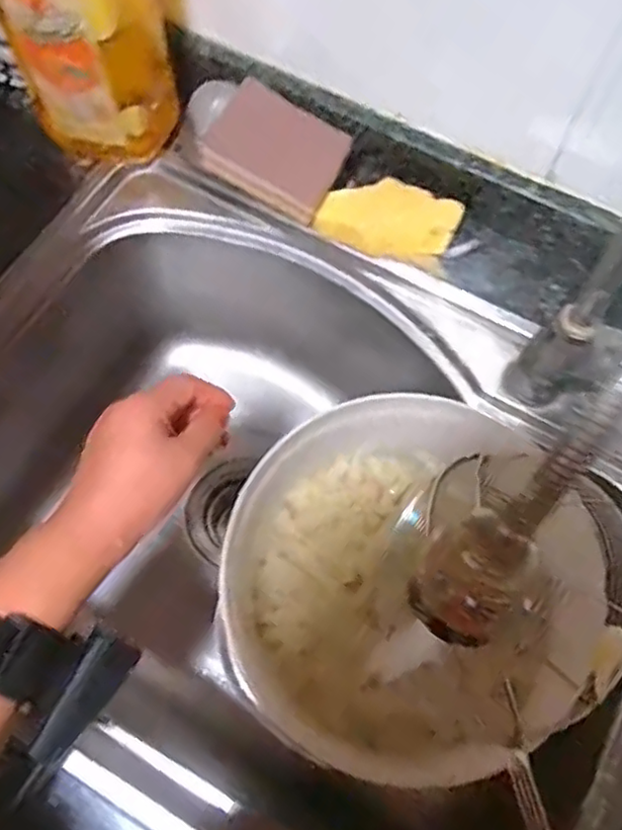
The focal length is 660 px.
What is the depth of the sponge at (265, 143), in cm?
51.5
